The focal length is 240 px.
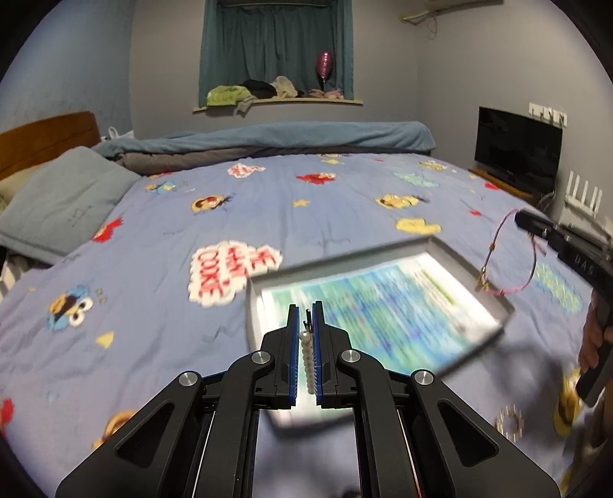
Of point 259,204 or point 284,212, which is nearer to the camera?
point 284,212

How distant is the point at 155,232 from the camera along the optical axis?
0.449 metres

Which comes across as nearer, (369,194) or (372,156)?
(369,194)

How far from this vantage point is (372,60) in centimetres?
170.8

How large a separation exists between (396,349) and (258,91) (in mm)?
2330

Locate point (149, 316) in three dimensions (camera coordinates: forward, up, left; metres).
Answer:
(0.259, -0.086, 0.212)

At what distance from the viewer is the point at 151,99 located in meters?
1.477

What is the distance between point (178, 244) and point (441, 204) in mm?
631

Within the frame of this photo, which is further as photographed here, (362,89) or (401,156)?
(362,89)

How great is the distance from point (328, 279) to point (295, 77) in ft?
9.170

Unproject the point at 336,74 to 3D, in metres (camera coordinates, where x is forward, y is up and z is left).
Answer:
(1.960, 1.888, -0.318)

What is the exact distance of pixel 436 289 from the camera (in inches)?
11.45

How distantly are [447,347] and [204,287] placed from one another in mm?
325

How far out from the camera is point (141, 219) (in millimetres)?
504

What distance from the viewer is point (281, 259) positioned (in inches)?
14.52

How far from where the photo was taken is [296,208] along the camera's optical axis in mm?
535

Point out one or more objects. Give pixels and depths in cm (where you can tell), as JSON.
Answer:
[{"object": "shallow rectangular tray", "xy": [472, 272], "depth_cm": 27.2}, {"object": "soft quilted blue bedspread", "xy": [153, 307], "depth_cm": 27.5}, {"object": "beaded ring-shaped bracelet", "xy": [510, 423]}, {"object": "thin braided pink-purple cord bracelet", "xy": [510, 261]}]

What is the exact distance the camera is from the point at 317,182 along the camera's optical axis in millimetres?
693
